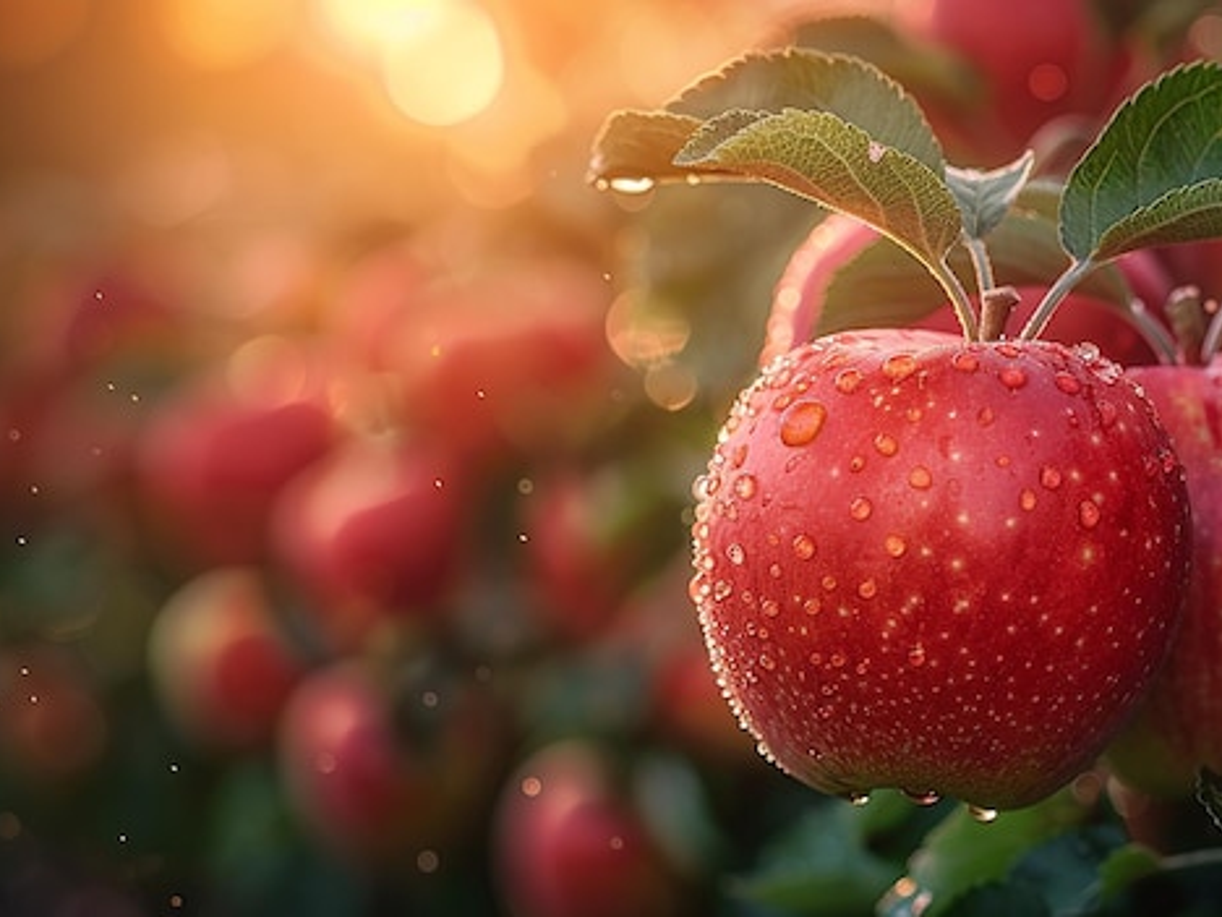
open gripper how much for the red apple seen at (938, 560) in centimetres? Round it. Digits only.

8

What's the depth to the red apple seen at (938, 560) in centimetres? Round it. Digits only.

48

